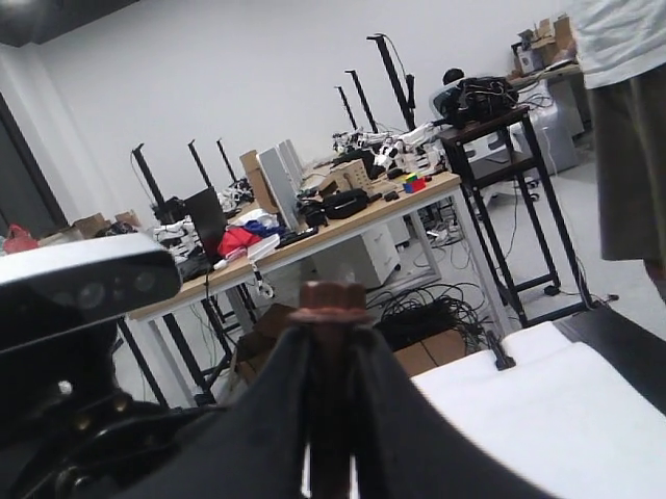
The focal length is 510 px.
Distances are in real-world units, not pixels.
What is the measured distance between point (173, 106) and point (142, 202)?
3.242 feet

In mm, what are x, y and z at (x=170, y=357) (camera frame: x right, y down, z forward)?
(-606, 483, 1902)

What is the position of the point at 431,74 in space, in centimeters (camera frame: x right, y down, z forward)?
(88.0, -137.9, 463.9)

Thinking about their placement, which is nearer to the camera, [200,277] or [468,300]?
[200,277]

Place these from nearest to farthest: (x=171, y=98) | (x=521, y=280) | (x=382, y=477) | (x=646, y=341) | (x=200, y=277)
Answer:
(x=382, y=477), (x=646, y=341), (x=200, y=277), (x=521, y=280), (x=171, y=98)

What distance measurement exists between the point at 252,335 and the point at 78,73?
3.710 meters

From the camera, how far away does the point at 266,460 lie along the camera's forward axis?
0.224 ft

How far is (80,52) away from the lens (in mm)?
4795

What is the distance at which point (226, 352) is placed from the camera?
296.5 cm

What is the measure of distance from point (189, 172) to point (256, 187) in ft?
10.081

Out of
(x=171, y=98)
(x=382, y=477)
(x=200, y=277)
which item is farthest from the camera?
(x=171, y=98)

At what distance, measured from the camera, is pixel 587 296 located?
2.045m

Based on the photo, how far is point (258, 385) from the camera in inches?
3.56

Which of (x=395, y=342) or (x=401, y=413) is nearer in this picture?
(x=401, y=413)

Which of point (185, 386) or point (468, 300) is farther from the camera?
point (468, 300)

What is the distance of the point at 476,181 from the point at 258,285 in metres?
0.895

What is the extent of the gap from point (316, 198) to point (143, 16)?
3.485 meters

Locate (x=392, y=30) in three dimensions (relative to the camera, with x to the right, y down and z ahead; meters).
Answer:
(0.523, -1.744, 4.568)

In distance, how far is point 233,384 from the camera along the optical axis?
8.764 feet

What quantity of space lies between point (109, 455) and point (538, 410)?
46.0 cm

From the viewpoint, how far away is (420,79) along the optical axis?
465.4 cm

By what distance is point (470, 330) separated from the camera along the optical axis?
6.643 ft

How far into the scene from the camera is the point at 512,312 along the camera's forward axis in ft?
7.092
